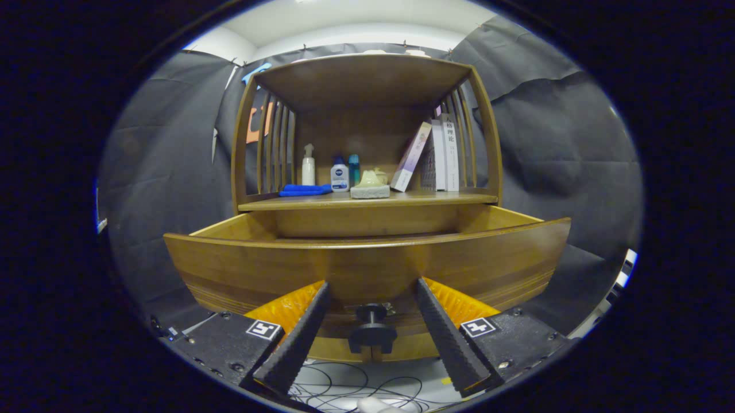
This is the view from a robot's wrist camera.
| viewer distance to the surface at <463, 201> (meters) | 0.324 |
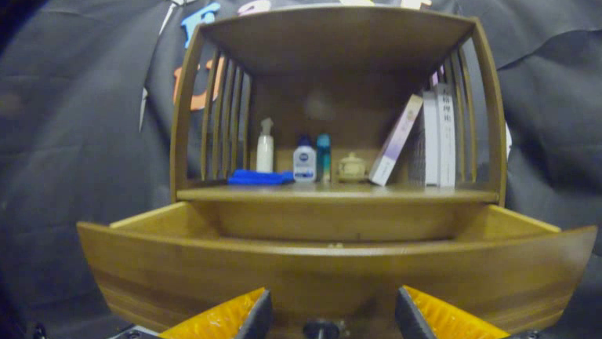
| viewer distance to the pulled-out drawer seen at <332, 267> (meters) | 0.142 |
